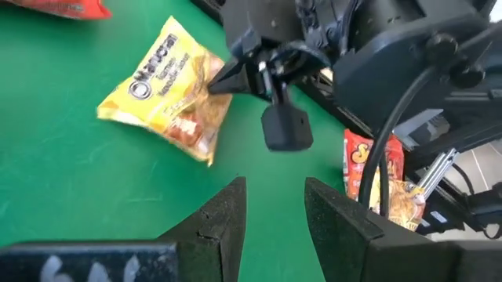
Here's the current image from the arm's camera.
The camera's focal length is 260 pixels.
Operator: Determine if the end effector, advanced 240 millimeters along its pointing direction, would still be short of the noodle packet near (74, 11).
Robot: no
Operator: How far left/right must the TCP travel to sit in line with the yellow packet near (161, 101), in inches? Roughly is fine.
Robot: left 4 inches
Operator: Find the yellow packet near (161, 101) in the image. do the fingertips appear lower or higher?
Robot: lower
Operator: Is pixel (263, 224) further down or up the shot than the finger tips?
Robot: down
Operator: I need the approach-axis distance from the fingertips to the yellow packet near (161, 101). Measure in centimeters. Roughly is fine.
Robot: 16 centimeters
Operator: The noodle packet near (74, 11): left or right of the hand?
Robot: left
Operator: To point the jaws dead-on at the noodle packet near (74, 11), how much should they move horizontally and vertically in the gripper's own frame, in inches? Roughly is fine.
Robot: left 8 inches and up 4 inches
